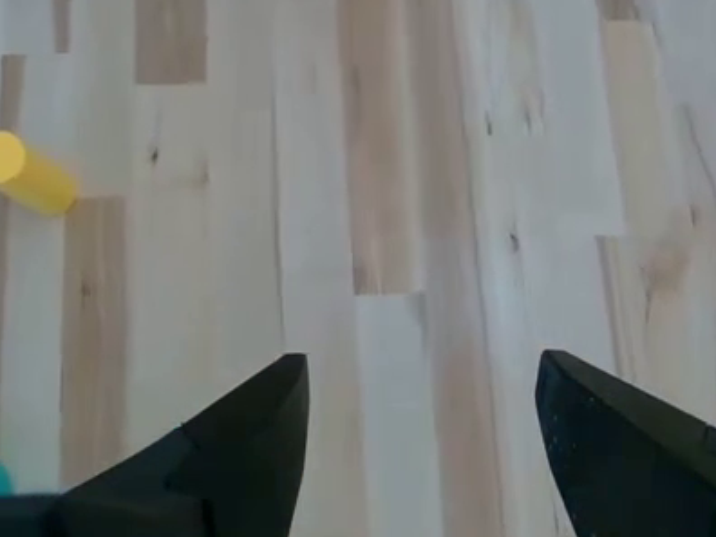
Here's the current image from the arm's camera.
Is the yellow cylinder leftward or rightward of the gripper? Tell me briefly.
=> Confirmed: left.
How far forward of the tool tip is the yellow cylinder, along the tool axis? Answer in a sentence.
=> The yellow cylinder is 21.1 centimetres ahead.
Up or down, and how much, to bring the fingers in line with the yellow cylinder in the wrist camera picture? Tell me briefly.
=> Looks like 0.5 centimetres up.
